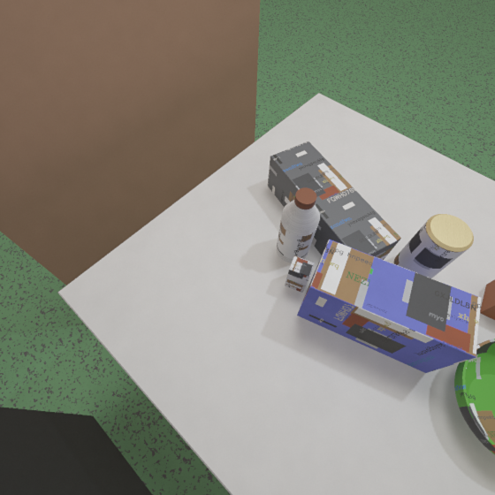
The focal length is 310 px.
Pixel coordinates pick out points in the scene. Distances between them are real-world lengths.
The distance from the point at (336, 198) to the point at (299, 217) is 4 inches.
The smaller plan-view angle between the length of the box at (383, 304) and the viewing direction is 66°.
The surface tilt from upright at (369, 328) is 0°.
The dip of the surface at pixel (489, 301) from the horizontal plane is 90°.
